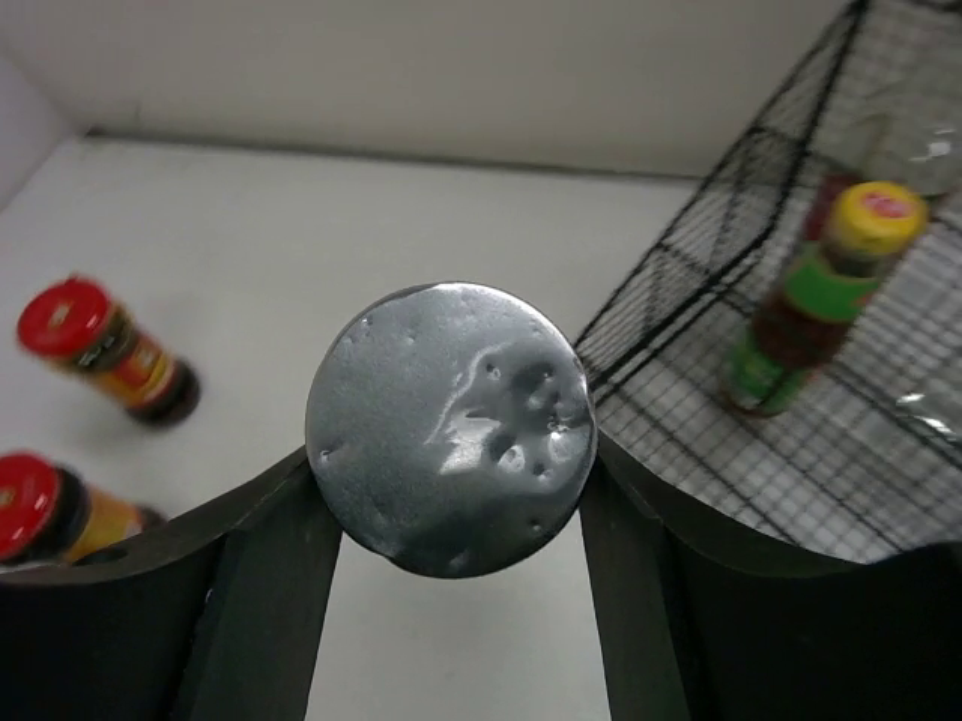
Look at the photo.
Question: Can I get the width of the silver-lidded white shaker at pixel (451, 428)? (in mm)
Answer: Approximately 57mm

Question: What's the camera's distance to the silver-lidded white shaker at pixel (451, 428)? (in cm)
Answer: Approximately 11.4cm

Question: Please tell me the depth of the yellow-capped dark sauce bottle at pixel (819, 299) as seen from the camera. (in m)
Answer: Approximately 0.290m

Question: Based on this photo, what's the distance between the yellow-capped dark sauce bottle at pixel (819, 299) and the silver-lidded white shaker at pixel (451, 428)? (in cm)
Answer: Approximately 25.0cm

